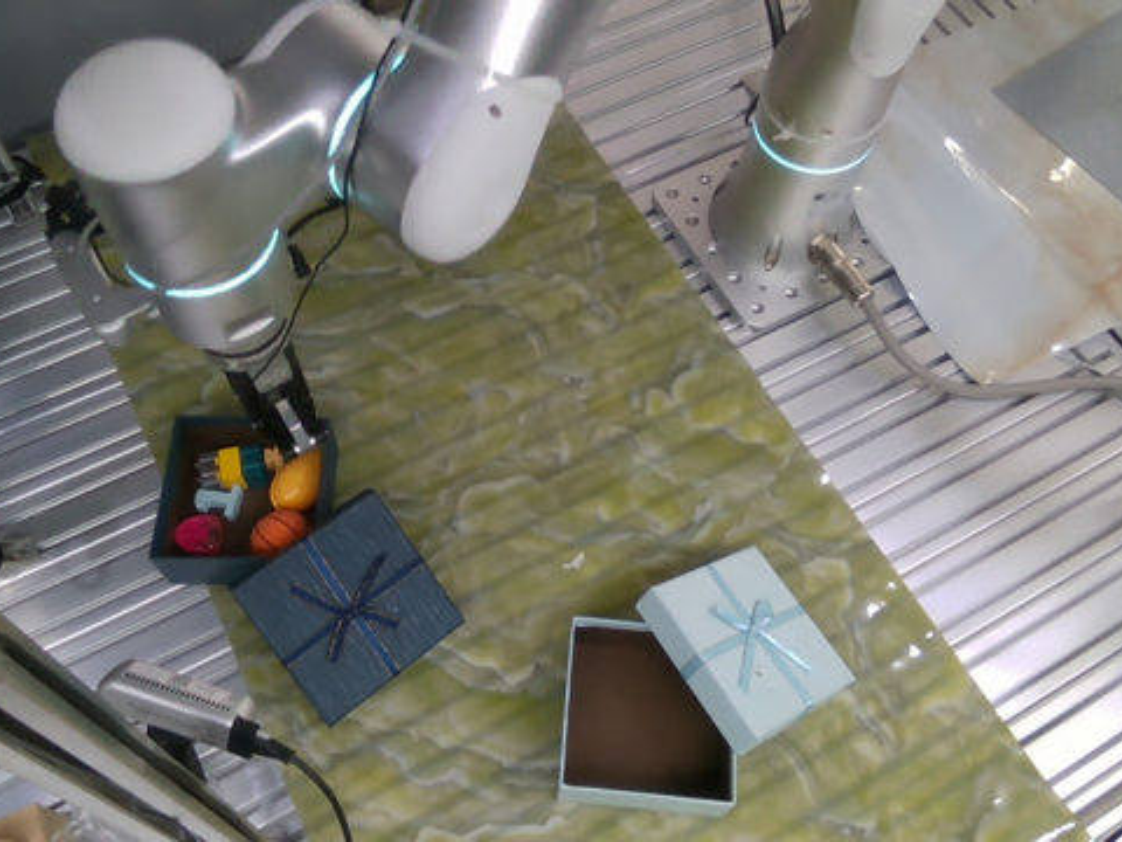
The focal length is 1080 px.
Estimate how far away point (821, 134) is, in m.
1.033
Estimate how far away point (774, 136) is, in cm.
106.8
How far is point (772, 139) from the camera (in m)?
1.073
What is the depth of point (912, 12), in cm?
90.1
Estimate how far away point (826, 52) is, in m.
0.958
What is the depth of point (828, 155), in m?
1.058
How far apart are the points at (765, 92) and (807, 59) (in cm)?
8.2
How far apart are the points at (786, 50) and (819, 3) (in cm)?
7.8
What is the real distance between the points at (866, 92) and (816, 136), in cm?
6.7
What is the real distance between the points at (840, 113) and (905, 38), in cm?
9.2
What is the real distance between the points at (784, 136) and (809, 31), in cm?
11.8
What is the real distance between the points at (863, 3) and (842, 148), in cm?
18.7
